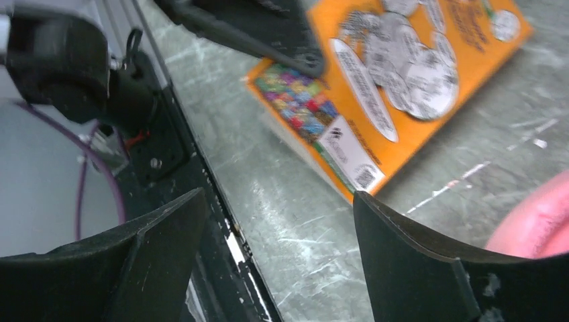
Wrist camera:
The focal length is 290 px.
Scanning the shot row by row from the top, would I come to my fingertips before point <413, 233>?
Yes.
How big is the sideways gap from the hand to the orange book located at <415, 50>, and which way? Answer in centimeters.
That's 9.2 cm to the right.
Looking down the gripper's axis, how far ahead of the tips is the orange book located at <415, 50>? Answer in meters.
0.105 m in the pointing direction.
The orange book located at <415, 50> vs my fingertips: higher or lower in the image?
In the image, the orange book located at <415, 50> appears higher than the fingertips.
